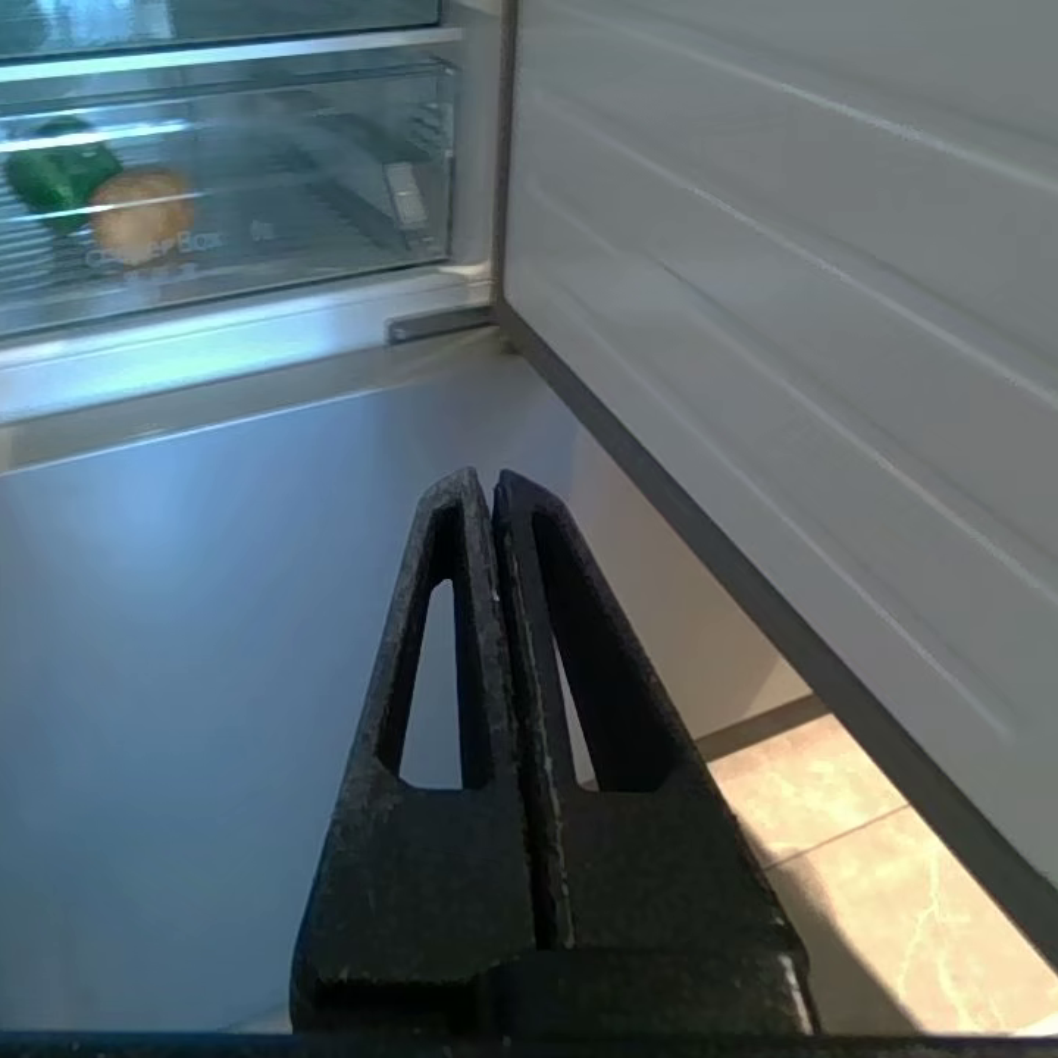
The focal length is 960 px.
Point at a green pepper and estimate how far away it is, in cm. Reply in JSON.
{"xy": [60, 171], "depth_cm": 62.2}
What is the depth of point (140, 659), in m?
0.736
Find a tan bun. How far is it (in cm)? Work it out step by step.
Location: (143, 213)
Edge pixels: (90, 216), (194, 216)
Span in pixels = 194 - 90 = 104 px
Physical span ≈ 7.0 cm
Depth = focal length × physical span / span in pixels = 960 × 7.0 / 104 = 64.6 cm
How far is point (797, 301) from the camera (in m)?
0.392
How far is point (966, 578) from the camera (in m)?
0.326
